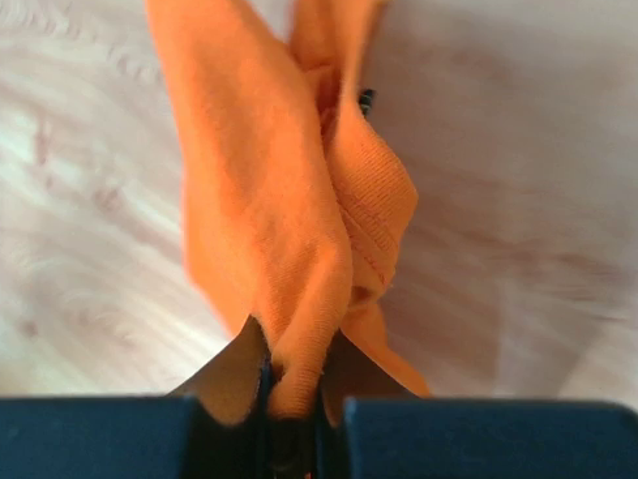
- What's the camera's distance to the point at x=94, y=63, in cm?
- 36.4 cm
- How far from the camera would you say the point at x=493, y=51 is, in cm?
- 24.2 cm
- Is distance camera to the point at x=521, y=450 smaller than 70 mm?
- Yes
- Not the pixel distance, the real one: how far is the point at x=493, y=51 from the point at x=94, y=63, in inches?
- 11.0 in
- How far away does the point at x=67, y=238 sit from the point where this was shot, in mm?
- 407 mm
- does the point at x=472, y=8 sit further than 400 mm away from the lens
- No
